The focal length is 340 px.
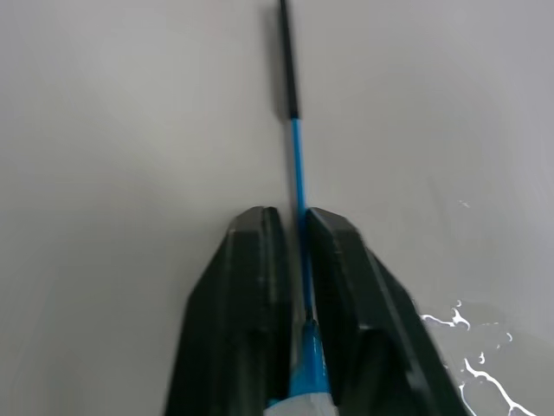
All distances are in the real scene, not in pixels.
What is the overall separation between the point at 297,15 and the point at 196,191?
0.062m

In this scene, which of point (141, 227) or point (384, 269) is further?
point (141, 227)

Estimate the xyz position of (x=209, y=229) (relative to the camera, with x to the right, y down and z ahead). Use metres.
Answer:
(-0.018, 0.006, 0.093)

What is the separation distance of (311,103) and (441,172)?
46mm

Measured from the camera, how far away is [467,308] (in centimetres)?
10.3

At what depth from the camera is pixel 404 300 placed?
2.54 inches

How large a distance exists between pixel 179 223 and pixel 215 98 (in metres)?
0.037

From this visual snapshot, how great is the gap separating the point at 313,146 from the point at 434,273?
0.053 meters

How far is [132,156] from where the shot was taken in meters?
0.093

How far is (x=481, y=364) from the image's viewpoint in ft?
0.332

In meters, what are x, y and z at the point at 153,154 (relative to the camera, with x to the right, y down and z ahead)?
(-0.034, -0.014, 0.094)

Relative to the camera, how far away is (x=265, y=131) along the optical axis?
97mm

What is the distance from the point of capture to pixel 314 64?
0.337 feet

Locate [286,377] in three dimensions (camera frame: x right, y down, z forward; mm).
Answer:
(2, 34, 68)

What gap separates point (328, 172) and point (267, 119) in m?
0.024

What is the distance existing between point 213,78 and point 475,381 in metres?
0.119

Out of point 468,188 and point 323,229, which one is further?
point 468,188

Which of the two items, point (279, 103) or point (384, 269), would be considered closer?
point (384, 269)

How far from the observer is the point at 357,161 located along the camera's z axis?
0.334 ft

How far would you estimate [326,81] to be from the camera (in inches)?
4.04

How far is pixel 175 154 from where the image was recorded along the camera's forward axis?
9.4 cm
